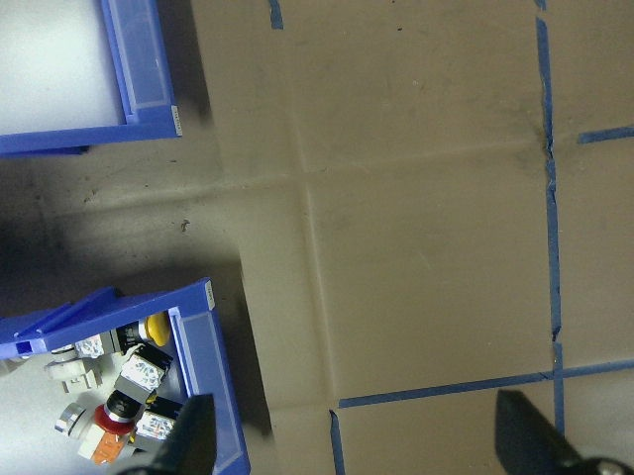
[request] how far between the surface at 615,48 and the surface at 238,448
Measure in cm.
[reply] 50.4
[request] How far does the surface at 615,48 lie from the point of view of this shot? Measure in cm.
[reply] 42.1
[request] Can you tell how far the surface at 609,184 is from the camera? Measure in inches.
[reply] 17.4
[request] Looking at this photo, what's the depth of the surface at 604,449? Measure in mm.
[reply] 495
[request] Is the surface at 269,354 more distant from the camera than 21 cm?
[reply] yes
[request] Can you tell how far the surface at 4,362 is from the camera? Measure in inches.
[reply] 17.9
